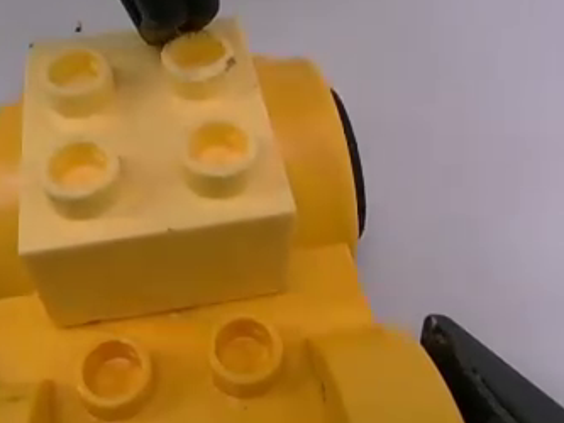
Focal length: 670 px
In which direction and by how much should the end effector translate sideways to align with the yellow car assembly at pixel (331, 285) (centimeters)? right 1.7
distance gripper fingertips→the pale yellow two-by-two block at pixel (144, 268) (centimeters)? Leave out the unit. 2.3
